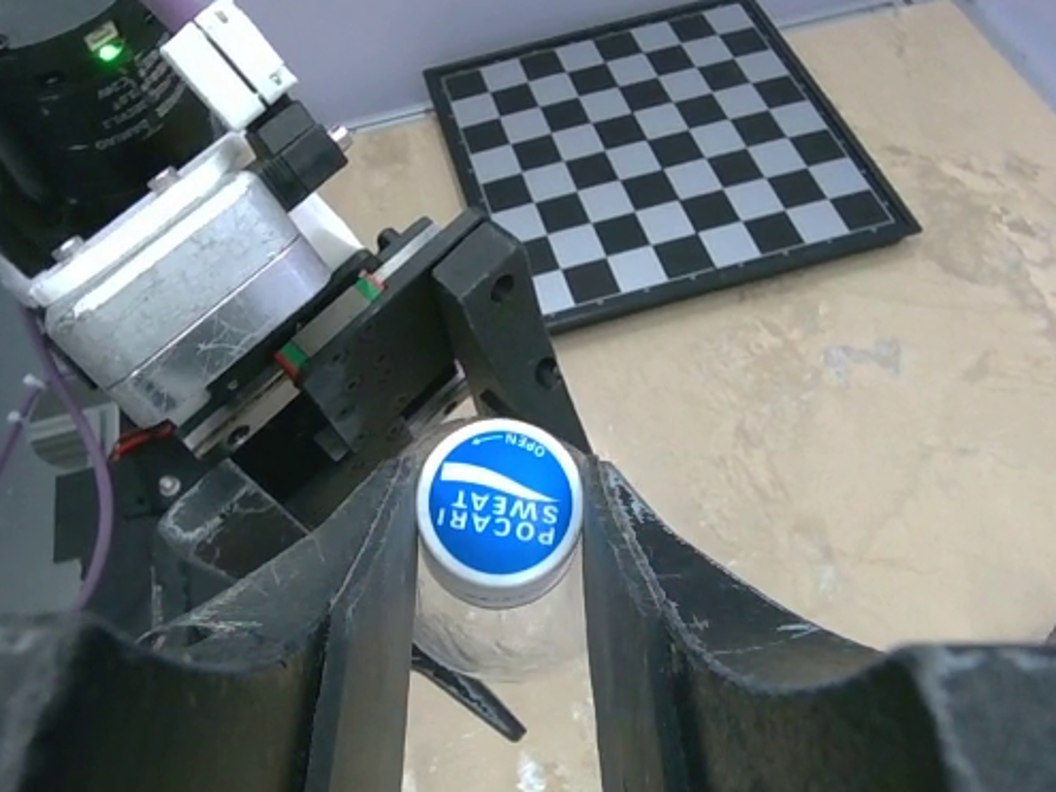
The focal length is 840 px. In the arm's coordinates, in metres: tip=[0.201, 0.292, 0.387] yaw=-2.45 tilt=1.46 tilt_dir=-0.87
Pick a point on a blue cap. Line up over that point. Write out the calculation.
Blue cap: at (500, 511)
Where the gripper would land: (501, 478)
Gap right in the picture ≈ 0.001 m
Gap up in the picture ≈ -0.008 m
Picture right, in the arm's axes = (cos(yaw), sin(yaw)) = (cos(-2.45), sin(-2.45)) = (-0.770, -0.638)
Picture up, in the arm's axes = (-sin(yaw), cos(yaw)) = (0.638, -0.770)
Move = gap right · picture right + gap up · picture up = 0.001 · (-0.770, -0.638) + (-0.008) · (0.638, -0.770) = (-0.006, 0.006) m
New position = tip + move = (0.201, 0.292) + (-0.006, 0.006) = (0.195, 0.298) m
Distance to move = √((-0.006)² + 0.006²) = 0.008 m
Lined up already (within 0.02 m)? 0.008 < 0.02, so yes
